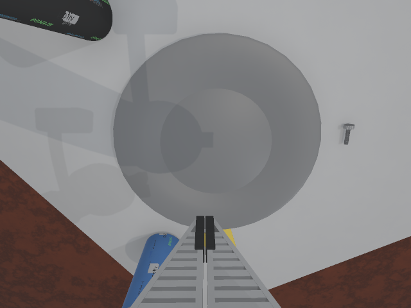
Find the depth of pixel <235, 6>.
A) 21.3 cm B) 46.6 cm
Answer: A)
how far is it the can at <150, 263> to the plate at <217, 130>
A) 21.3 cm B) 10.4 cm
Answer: A)
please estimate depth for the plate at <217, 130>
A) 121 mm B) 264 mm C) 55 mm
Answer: B)
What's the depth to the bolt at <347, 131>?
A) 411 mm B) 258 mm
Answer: B)
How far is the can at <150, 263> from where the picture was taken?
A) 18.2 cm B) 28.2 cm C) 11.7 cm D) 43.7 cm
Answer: B)
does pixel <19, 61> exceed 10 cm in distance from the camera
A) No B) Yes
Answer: B)
